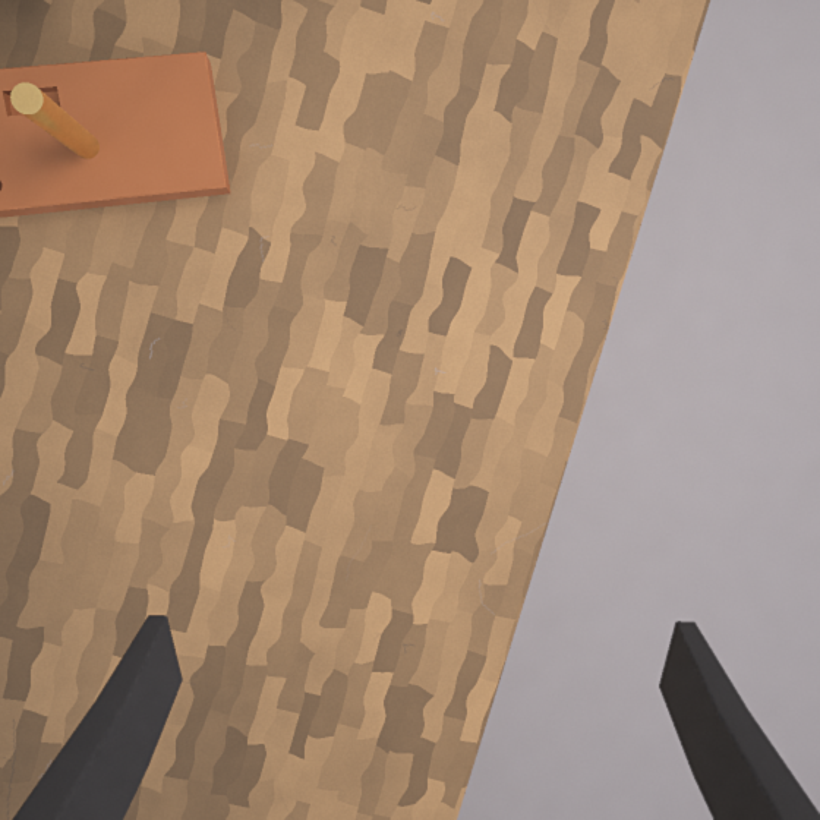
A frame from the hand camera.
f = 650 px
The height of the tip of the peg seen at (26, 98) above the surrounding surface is 43 mm.
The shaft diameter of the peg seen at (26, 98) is 8 mm.
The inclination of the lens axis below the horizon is 82°.
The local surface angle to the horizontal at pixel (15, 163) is 0°.
